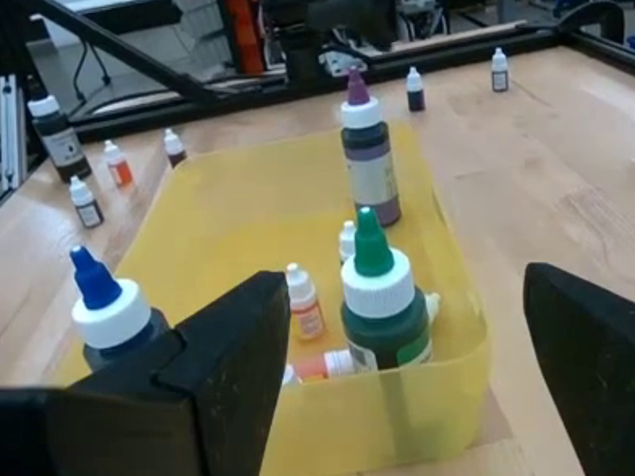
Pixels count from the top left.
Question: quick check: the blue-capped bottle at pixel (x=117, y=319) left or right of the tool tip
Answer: Left.

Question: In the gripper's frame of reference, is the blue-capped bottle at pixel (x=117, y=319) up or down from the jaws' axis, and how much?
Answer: 64 mm down.

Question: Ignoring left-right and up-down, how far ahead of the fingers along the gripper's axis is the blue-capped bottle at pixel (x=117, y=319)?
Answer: Approximately 81 mm.

